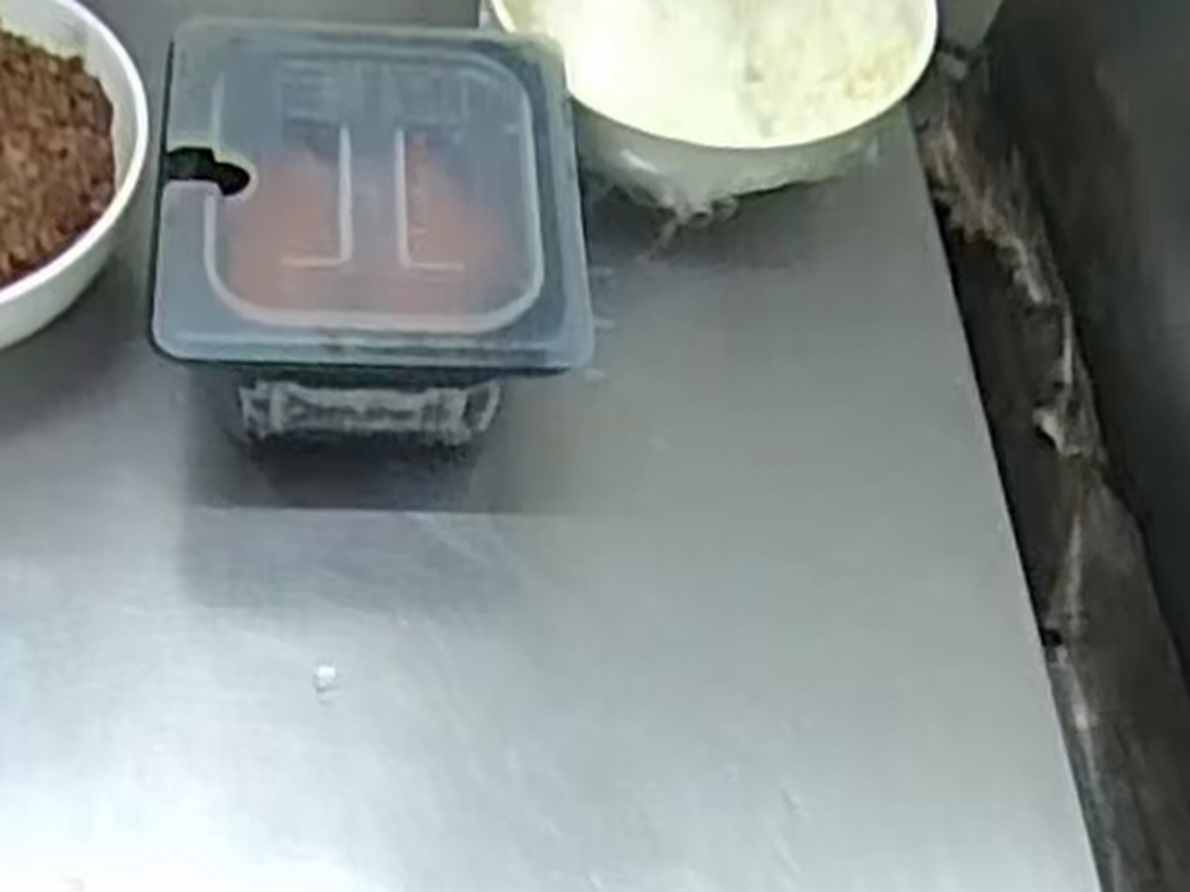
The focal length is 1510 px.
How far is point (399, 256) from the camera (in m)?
0.571
